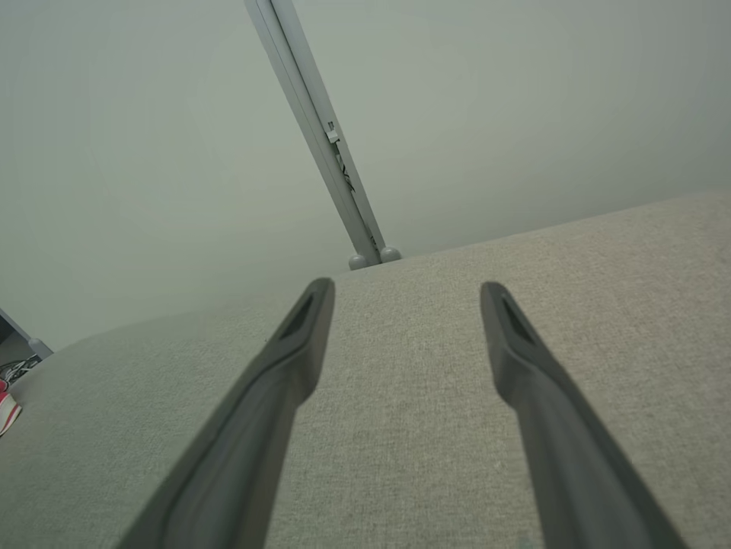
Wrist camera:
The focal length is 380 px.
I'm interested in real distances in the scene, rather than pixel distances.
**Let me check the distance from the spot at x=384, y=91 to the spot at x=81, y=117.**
55.1 cm.

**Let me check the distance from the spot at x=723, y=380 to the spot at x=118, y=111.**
88.2 cm.

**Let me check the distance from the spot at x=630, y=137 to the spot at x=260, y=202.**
65.8 cm.

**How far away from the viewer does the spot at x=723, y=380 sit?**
18.3 cm.

